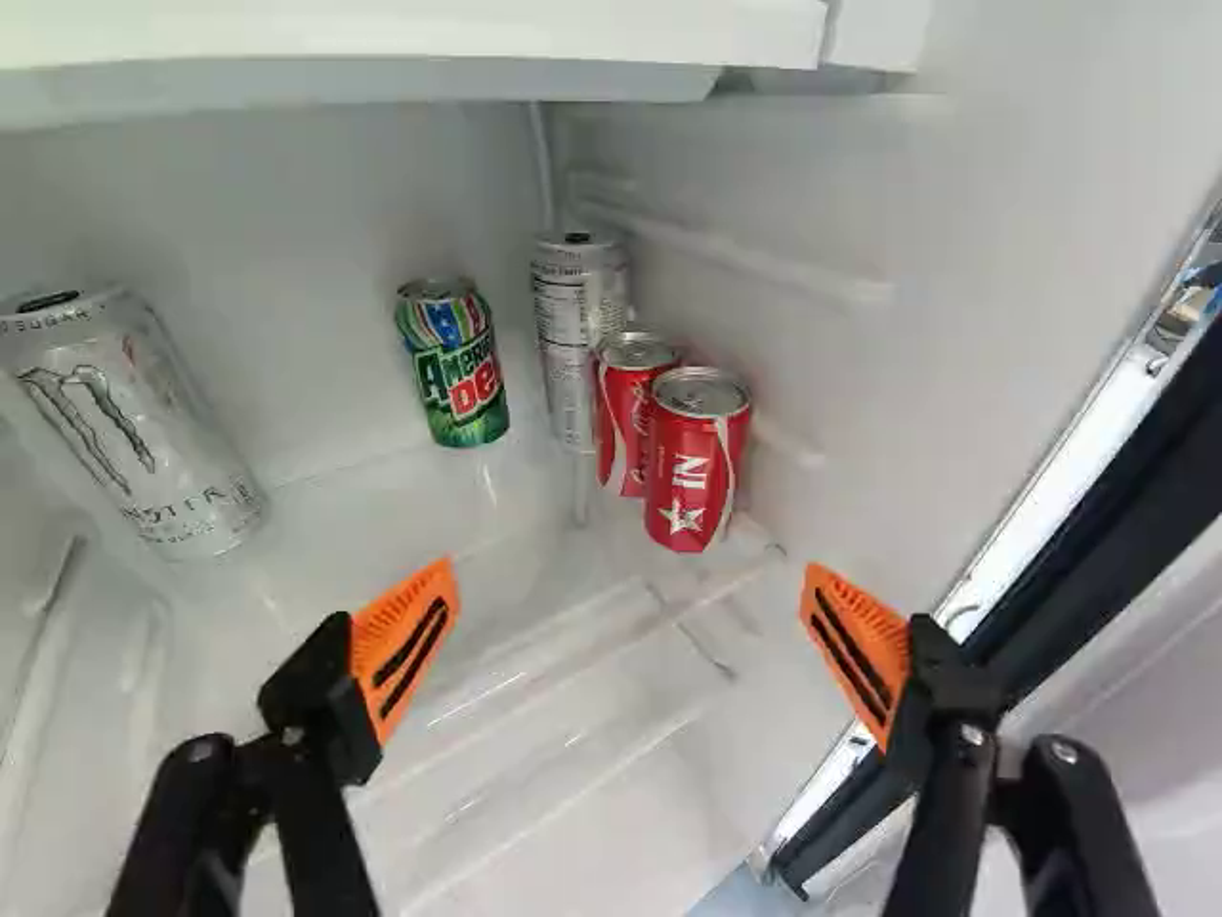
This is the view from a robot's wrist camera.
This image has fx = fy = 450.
The distance from the camera to the tall silver-white can at [579, 329] is 30.1cm.
Tip to tip, the green can at [455, 363] measures about 12.6cm.
Between the tall silver-white can at [579, 329] and the big silver can at [132, 425], the distance is 24.3cm.
Looking through the camera, the green can at [455, 363] is about 32.2cm away.
The span of the green can at [455, 363] from edge to edge is 6.1cm.
